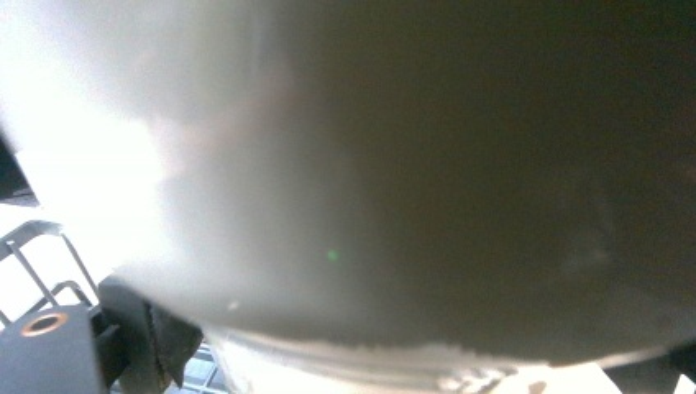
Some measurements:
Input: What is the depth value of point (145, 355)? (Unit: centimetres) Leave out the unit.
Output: 7.0
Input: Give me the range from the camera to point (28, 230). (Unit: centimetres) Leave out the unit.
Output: 17.5
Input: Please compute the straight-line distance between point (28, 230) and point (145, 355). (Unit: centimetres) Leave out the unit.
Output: 15.8
